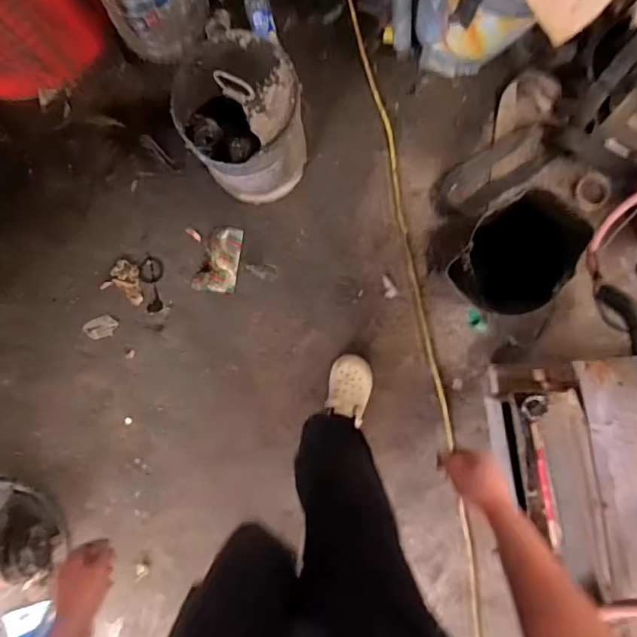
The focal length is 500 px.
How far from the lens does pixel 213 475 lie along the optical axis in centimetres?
130.1

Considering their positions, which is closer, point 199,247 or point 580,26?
point 580,26

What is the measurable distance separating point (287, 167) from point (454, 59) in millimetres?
534

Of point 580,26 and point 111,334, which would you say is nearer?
point 580,26

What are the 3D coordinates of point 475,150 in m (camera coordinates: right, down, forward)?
(0.400, -0.430, 1.304)

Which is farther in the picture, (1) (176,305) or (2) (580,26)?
(1) (176,305)

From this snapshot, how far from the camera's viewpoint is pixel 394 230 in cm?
130.2

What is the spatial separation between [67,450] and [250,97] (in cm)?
97.8

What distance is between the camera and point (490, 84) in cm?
128.6

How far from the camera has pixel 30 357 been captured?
4.234ft

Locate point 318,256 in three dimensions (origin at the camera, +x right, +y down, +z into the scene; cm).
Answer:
(-0.4, -16.1, 131.0)

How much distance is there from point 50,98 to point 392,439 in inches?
49.74

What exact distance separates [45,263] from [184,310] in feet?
1.257

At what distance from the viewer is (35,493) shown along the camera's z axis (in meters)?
1.239

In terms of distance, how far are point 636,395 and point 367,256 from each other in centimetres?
73.0

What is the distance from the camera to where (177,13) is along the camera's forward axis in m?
1.119

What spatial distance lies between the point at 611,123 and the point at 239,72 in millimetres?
909

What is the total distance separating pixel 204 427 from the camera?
1.309m

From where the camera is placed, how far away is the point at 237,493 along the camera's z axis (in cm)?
129.5

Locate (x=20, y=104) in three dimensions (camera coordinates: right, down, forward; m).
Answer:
(-0.793, -0.568, 1.291)

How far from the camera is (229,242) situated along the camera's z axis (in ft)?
4.292
